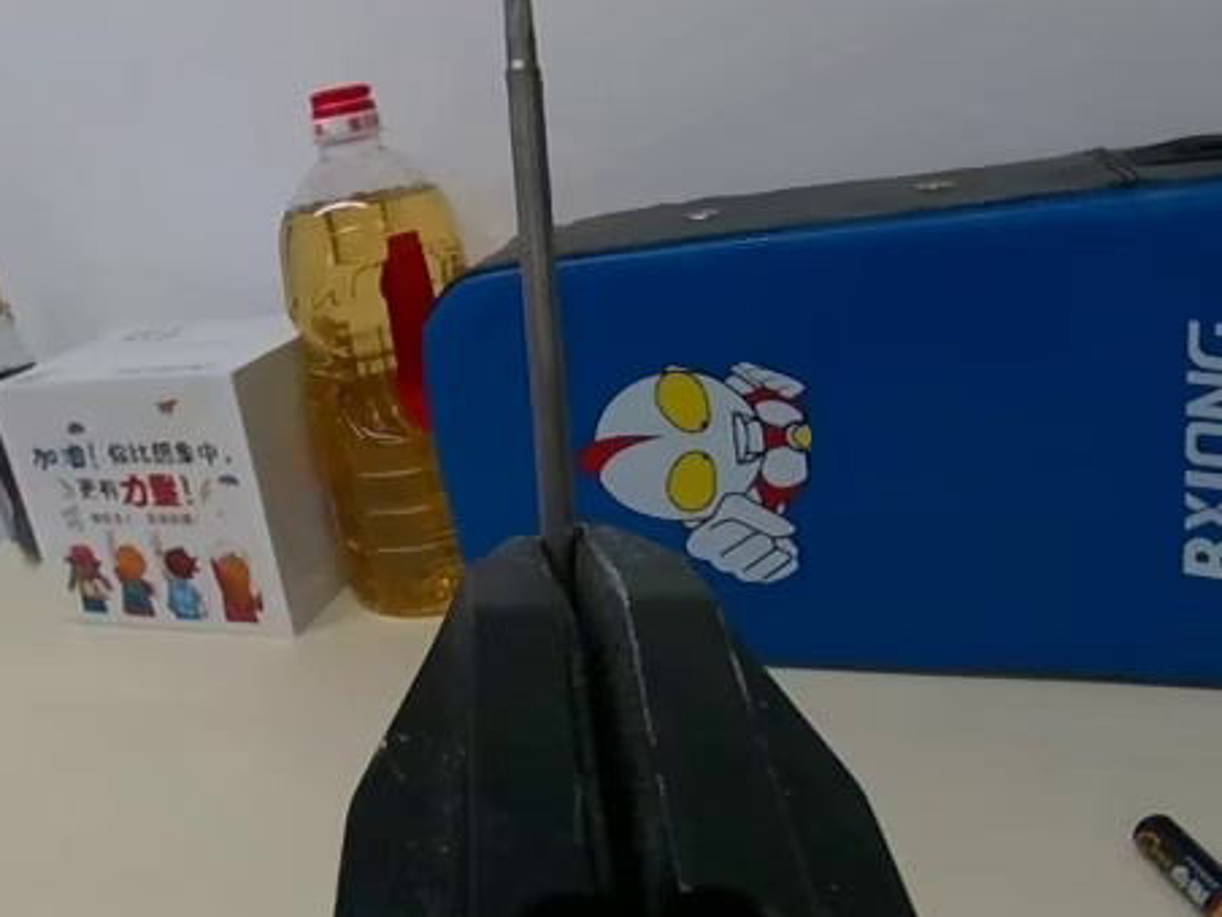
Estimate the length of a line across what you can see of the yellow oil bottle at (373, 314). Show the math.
Actual span ~ 26.3 cm
Opposite edges: (373, 96), (373, 609)
Apparent span = 609 - 96 = 513 px
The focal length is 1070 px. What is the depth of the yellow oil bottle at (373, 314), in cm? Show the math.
Depth = focal length * actual span / apparent span = 1070 * 26.3 / 513 = 54.9 cm
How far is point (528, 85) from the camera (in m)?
0.109
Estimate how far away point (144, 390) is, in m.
0.541
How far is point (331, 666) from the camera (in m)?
0.531
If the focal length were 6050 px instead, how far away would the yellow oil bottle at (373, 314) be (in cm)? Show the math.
Depth = focal length * actual span / apparent span = 6050 * 26.3 / 513 = 310.2 cm
